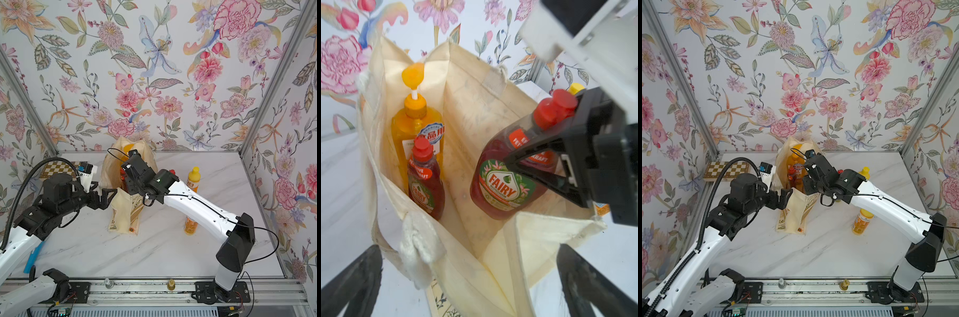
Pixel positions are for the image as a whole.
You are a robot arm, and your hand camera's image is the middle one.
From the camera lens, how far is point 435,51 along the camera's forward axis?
27.9cm

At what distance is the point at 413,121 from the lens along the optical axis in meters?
0.28

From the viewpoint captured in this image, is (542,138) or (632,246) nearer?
(542,138)

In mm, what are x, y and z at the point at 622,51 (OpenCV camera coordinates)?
(80, -56, 102)

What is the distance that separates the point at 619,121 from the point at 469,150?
0.25 m

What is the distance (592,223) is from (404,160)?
0.29 metres

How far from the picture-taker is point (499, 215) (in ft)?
0.87

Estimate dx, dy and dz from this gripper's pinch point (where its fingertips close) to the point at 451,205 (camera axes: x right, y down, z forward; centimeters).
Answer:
(-6.0, 5.0, 30.8)

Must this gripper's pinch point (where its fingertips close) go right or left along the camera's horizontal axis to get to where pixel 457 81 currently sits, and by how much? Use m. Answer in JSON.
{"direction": "left", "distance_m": 0.033}

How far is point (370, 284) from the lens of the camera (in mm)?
83

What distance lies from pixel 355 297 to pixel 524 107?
0.23 metres

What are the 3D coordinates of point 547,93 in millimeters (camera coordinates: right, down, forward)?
(301, -274, 806)

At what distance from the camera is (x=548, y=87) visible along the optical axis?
2.809 feet

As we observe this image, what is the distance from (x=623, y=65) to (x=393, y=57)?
25.4 cm

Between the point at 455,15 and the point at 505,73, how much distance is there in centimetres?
39.7

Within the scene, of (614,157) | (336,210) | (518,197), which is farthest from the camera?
(336,210)

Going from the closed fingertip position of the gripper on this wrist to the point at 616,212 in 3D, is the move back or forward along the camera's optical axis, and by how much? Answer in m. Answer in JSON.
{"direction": "forward", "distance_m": 0.020}

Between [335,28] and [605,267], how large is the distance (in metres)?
0.77

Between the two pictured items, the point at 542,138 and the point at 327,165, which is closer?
the point at 542,138

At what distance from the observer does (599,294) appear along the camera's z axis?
6.9 cm

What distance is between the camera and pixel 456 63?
0.920ft

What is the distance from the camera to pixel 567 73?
0.76 metres

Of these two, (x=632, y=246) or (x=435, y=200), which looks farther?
(x=632, y=246)

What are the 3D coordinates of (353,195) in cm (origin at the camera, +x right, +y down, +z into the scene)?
(-29.1, 8.0, 39.7)

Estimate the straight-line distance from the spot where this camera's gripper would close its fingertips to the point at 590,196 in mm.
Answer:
93

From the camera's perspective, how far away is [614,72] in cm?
10.4

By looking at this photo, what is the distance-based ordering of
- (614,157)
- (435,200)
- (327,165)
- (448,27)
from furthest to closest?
(448,27) > (327,165) > (435,200) > (614,157)
